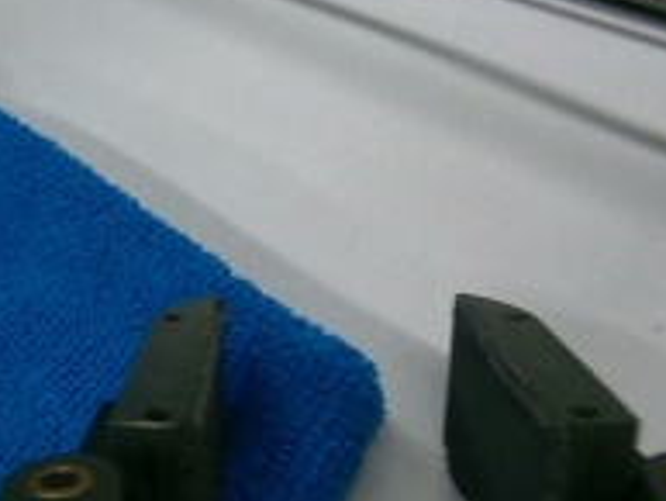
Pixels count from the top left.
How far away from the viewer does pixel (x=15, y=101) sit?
around 0.177 m
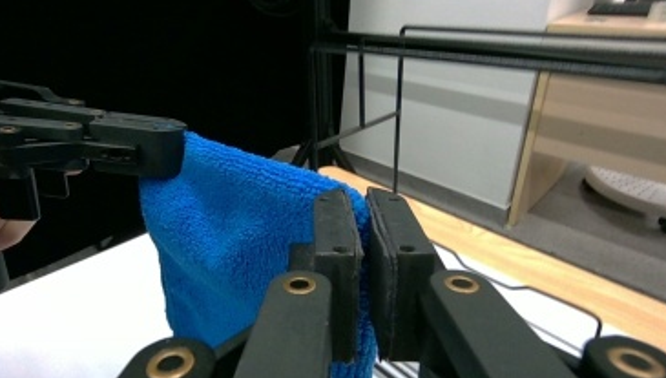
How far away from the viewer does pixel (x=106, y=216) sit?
around 1.427 m
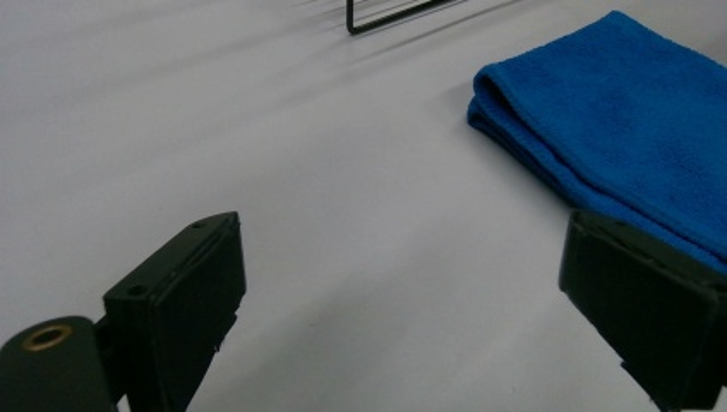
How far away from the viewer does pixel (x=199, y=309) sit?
around 0.074 m
